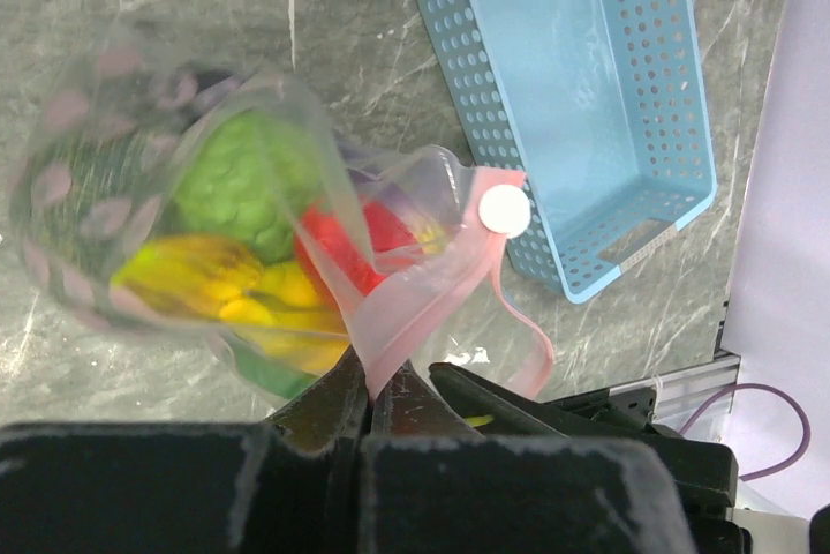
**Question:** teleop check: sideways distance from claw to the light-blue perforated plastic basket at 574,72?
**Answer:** 0.169 metres to the right

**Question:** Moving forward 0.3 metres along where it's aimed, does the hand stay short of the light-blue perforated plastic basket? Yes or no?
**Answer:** yes

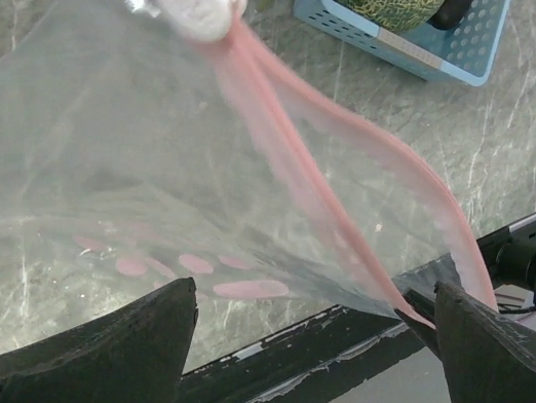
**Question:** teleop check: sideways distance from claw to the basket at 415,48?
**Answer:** 0.083 metres to the right

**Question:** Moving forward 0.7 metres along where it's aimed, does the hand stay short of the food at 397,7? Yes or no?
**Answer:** no

